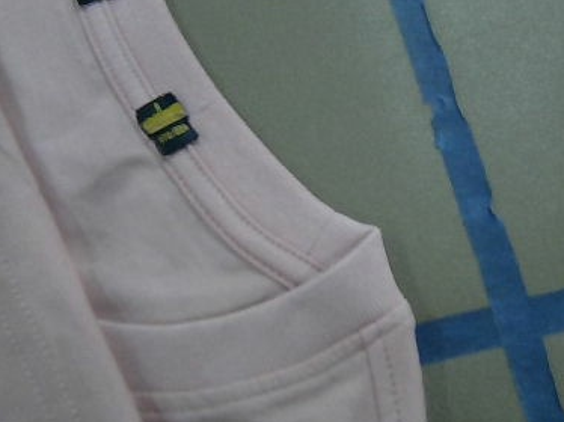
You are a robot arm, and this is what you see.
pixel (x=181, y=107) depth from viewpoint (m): 0.192
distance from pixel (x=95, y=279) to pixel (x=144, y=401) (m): 0.033
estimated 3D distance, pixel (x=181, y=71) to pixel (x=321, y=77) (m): 0.040
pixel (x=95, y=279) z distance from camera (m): 0.181
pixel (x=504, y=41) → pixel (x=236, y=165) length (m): 0.083
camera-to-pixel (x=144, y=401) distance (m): 0.171
